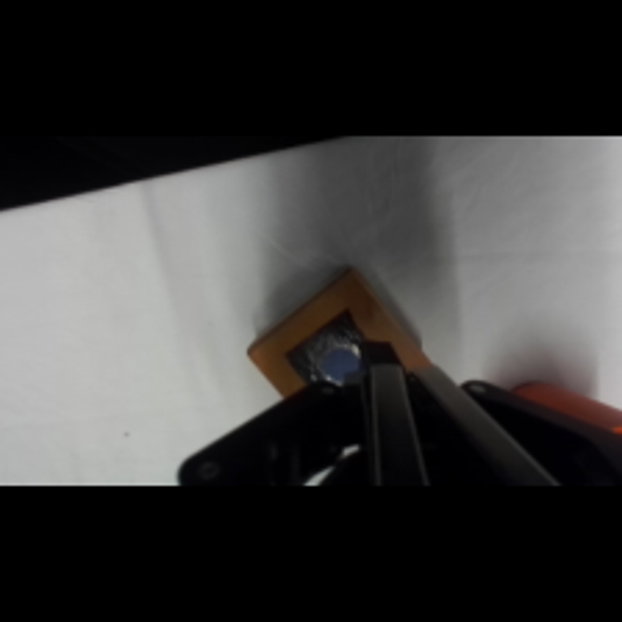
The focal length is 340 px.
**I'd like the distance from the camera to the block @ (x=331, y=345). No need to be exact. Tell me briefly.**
It's about 211 millimeters away.

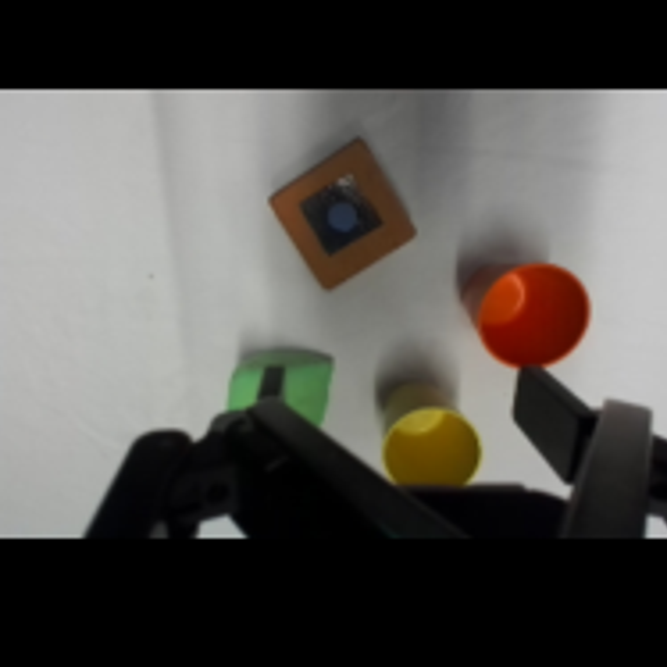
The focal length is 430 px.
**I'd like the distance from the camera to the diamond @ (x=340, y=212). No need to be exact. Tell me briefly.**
It's about 347 millimeters away.

